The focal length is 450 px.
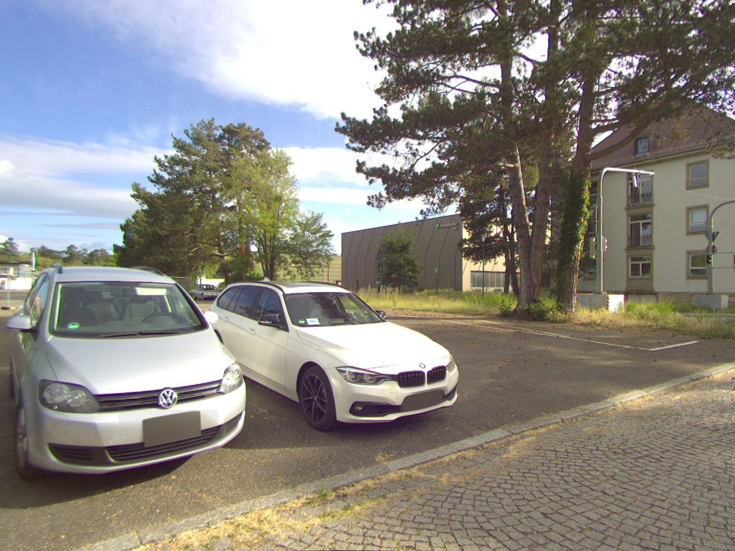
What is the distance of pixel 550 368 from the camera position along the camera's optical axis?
7.77 meters

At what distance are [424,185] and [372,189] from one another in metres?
4.62

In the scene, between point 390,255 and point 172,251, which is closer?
point 172,251

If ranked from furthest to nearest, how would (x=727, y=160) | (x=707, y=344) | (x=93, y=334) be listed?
1. (x=727, y=160)
2. (x=707, y=344)
3. (x=93, y=334)

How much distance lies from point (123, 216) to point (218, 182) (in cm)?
2962

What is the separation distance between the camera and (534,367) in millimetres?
7877

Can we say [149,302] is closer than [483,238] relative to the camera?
Yes

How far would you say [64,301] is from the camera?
5650 millimetres

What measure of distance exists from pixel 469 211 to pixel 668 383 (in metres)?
38.1

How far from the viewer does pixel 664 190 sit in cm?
3918

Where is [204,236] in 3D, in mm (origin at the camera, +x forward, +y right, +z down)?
(43966, -16079, -3733)

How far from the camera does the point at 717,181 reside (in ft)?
119

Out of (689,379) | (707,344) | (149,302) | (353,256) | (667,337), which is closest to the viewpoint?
(149,302)

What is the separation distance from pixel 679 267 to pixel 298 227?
33.0 m

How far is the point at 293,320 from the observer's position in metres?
5.40

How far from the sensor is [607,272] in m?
42.8

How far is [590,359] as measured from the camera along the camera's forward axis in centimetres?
884

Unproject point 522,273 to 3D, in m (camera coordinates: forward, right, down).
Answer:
(17.91, 6.03, -0.09)

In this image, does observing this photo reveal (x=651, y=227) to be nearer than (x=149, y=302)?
No

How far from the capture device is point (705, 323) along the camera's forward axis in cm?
1342

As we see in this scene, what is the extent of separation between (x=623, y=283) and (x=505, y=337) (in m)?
35.9

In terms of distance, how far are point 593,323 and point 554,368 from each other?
840 centimetres

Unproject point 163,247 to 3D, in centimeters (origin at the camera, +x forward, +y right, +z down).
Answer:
(4329, -1992, -261)
